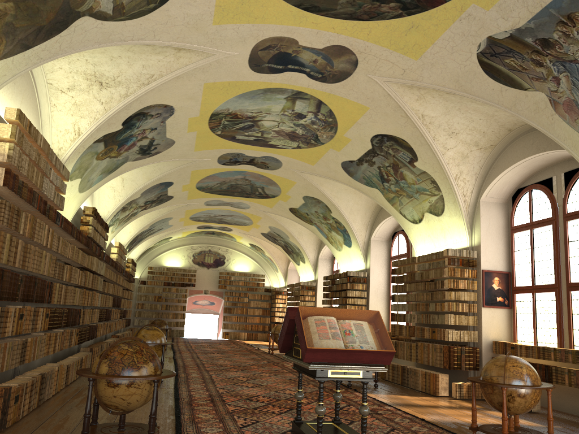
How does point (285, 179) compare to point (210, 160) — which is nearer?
point (210, 160)

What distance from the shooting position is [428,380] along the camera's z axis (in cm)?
1311

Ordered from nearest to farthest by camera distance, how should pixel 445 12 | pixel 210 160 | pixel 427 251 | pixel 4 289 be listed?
pixel 4 289
pixel 445 12
pixel 427 251
pixel 210 160

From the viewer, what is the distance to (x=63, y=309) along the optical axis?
12223mm

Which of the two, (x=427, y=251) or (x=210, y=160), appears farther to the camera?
(x=210, y=160)

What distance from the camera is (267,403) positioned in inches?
408

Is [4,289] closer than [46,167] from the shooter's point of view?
Yes

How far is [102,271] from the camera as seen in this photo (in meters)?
18.1

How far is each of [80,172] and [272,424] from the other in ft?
27.5

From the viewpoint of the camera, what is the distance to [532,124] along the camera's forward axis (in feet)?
33.4

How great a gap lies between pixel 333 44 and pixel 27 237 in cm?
703

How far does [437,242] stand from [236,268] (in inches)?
941

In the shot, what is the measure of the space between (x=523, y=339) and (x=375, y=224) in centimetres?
897

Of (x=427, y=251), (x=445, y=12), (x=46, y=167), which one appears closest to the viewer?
(x=445, y=12)

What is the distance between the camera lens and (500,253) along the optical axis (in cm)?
1370

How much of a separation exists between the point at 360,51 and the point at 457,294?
6755 mm

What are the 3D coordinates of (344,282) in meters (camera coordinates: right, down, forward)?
(2.36, 2.41, 21.66)

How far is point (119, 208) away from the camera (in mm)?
19567

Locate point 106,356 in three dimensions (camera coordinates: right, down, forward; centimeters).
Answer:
(-235, 167, 644)

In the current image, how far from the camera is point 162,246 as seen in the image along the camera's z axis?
36.8 meters

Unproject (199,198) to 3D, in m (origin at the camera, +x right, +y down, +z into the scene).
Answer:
(-4.43, -1.42, 24.64)

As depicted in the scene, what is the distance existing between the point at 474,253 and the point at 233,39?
830 cm

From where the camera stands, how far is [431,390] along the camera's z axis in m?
12.9
